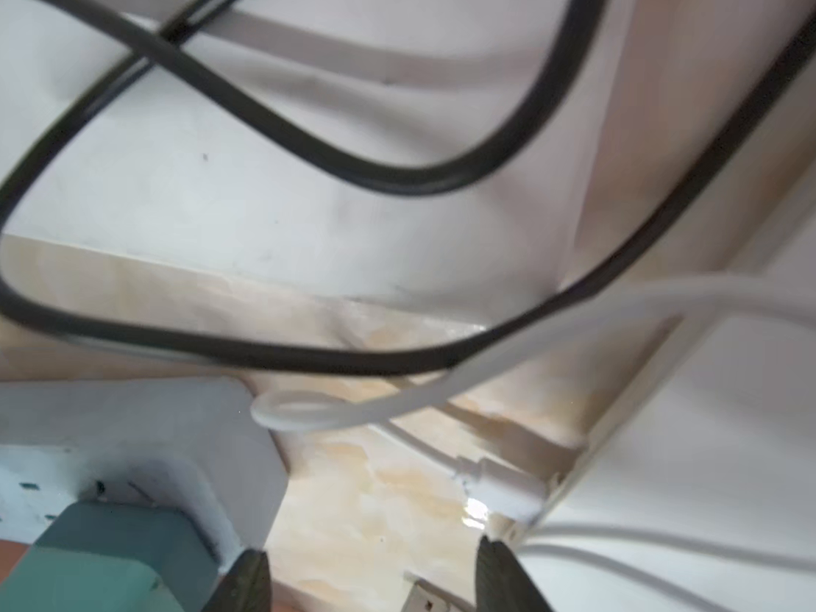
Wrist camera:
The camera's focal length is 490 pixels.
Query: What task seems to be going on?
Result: The gripper seems to be handling or reaching for cables and connectors.
Query: What is the projected distance from the fingertips to the charger connector near [501, 494] along the approach direction, in centimeters?
Result: 1.9
Query: Gripper-to-charger connector near [501, 494] alignment offset, please. (Unit: centimeters) Count left and up as positive.
Result: -2.9, 0.1
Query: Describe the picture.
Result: A close, slightly blurry view shows black and white cables over a marbled surface, with white panels, a white socket block holding a teal object, and dark gripper tips at the bottom edge.
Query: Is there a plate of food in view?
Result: No, there's no food.
